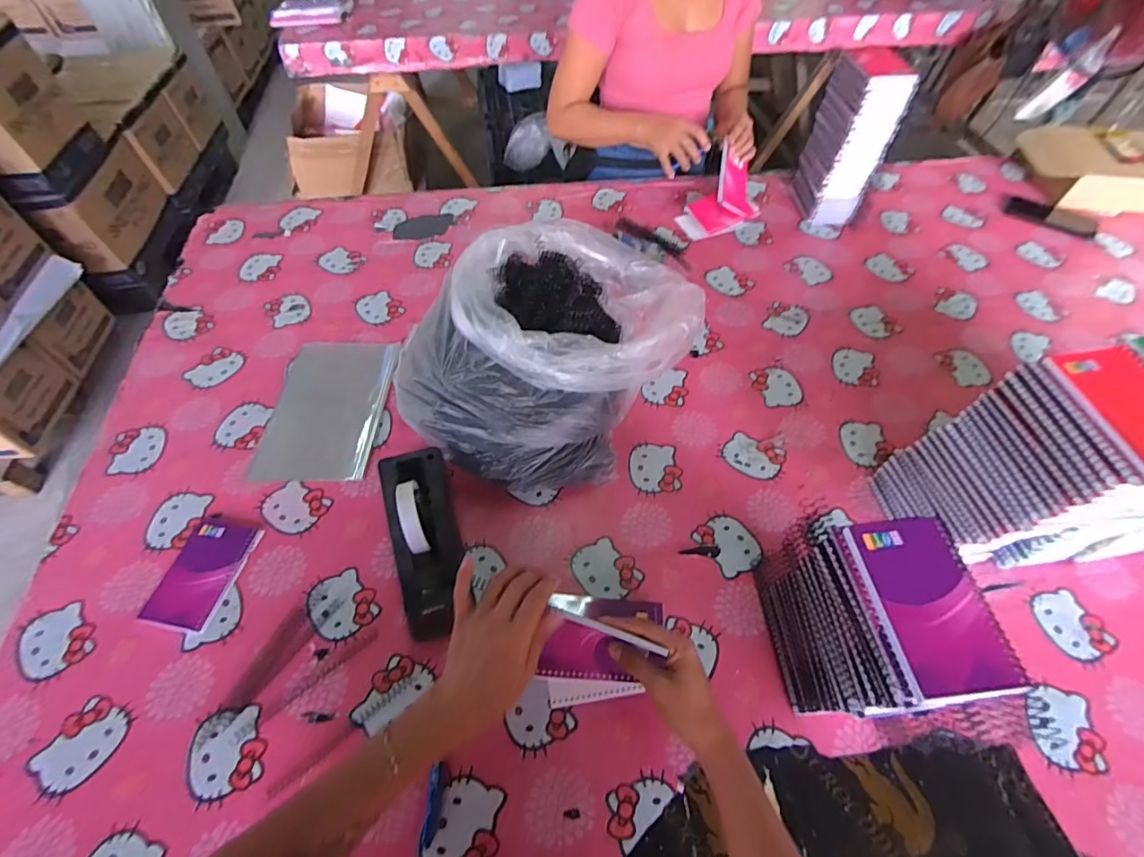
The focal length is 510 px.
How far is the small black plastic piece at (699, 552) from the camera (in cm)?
64.1
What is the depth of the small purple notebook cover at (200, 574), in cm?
61.9
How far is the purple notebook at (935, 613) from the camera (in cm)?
38.7
